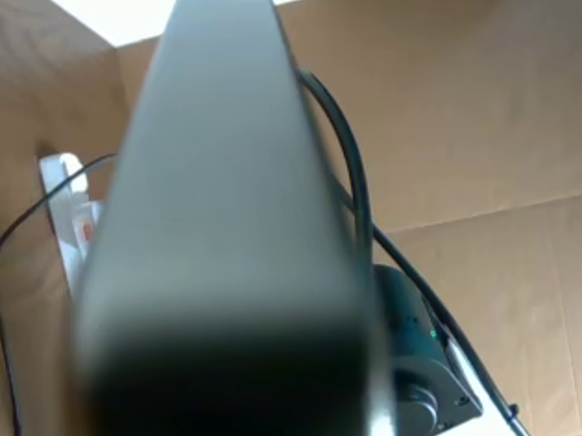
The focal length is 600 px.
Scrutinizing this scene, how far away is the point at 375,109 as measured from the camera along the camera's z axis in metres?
1.03

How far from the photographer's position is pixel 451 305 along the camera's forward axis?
1050 millimetres

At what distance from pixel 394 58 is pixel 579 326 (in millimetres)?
547

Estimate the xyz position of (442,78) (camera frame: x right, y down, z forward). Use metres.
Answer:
(0.246, -0.228, 1.026)

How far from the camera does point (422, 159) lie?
103.6 centimetres

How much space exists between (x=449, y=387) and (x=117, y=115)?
0.84m

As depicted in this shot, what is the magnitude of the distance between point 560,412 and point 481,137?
1.617 ft

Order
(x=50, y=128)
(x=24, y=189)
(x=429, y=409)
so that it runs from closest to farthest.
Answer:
(x=429, y=409)
(x=24, y=189)
(x=50, y=128)

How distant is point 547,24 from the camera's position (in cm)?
101.1

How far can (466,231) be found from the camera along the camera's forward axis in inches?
40.93

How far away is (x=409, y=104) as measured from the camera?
3.384 feet

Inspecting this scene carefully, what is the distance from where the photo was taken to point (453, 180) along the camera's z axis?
1.03 meters

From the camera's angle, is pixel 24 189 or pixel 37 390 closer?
pixel 37 390

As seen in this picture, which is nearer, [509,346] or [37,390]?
[37,390]

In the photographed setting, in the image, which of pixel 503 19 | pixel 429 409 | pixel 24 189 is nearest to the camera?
pixel 429 409

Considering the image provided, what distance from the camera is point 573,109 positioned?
3.339 ft

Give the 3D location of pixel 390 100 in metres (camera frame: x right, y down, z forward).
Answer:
(0.163, -0.194, 1.033)

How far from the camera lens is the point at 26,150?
1.972ft

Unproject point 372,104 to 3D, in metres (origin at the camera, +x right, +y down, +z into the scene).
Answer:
(0.133, -0.189, 1.035)

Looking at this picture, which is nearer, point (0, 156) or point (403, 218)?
point (0, 156)

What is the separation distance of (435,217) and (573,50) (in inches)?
13.29

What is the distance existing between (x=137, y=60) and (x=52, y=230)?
1.807 feet

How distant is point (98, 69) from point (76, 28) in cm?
8.1
